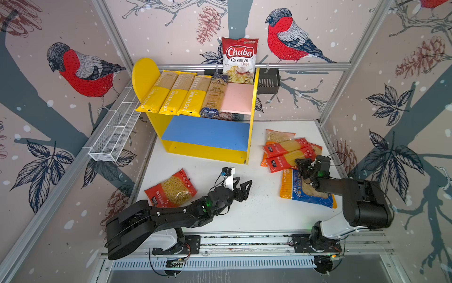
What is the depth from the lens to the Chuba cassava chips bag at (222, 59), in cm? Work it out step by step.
Actual span ≈ 22.9 cm
Edge pixels: (221, 37), (223, 81)
Span in the image = √((223 - 221)² + (81 - 37)²) = 44 px
Focal length ≈ 170 px
Distance = focal length · actual span / span in the image = 170 · 22.9 / 44 = 88.5 cm
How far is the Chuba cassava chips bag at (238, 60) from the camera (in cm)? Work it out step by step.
Actual span ≈ 16.8 cm
Edge pixels: (222, 59), (255, 61)
Span in the image = √((255 - 222)² + (61 - 59)²) = 33 px
Distance = focal length · actual span / span in the image = 170 · 16.8 / 33 = 86.5 cm
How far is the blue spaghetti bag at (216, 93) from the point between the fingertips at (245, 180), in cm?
41.0
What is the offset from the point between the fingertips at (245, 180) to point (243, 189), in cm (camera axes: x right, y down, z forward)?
-1.5, 1.5, -9.2
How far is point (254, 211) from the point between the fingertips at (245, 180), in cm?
18.8
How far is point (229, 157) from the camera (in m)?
1.023
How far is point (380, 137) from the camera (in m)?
0.771
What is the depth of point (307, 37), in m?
0.863
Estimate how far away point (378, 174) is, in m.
0.790
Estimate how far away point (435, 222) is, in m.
0.576
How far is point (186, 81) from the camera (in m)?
0.820
